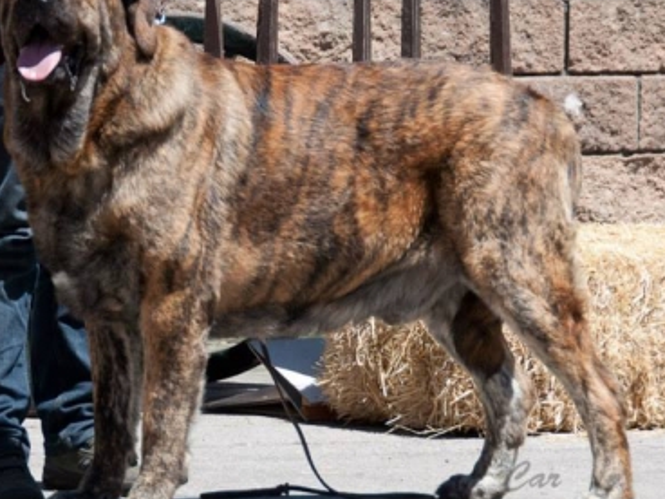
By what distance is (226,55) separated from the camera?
13.6 meters

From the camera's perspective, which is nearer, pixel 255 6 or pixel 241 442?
pixel 241 442

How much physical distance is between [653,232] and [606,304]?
1371 mm

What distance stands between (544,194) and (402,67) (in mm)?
567

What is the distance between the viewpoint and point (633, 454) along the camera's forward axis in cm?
1119

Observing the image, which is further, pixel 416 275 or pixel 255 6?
pixel 255 6

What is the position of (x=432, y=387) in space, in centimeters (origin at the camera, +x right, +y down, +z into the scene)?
(31, 43, 1191)

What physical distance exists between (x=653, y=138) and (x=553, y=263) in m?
6.97

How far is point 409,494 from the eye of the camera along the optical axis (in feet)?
31.8

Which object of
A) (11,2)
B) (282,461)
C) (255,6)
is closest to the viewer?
(11,2)

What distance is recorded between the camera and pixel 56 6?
8.26 meters

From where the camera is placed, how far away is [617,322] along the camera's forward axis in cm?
1203

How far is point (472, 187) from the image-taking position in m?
9.09

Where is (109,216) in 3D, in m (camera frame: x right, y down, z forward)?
(-0.50, -0.08, 8.66)

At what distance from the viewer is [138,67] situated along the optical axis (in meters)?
8.71

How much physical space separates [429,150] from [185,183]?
711 mm

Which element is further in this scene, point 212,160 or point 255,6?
point 255,6

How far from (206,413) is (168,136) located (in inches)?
168

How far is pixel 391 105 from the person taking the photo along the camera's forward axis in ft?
30.5

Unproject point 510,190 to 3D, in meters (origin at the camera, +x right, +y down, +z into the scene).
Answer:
(0.42, -0.14, 9.09)

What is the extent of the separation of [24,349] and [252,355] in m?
3.18

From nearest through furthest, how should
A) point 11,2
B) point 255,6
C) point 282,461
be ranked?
1. point 11,2
2. point 282,461
3. point 255,6

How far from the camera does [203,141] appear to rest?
29.2 ft
